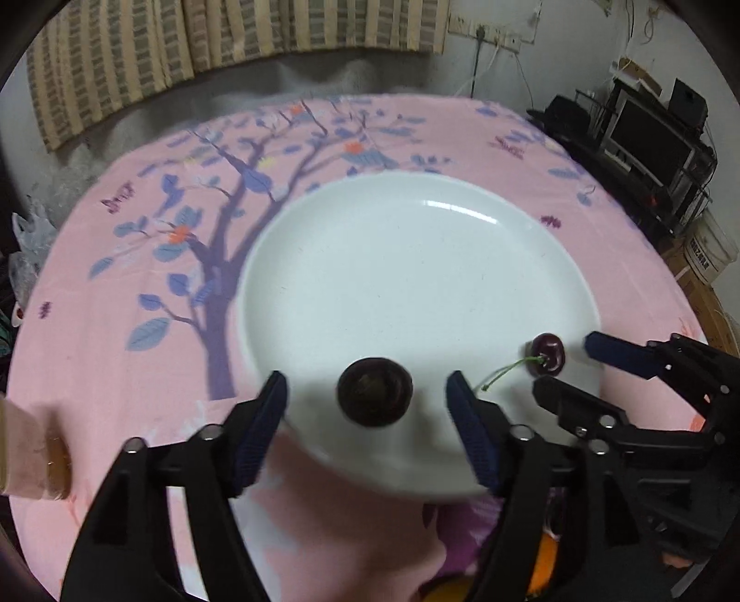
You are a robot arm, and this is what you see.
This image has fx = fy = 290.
Of the white plate and the dark mangosteen, the lower depth value goes to the dark mangosteen.
A gripper closing on the dark mangosteen needs an opening of about 3.8 centimeters.
Along the camera's viewing axis, the cherry is 15.3 centimeters out.
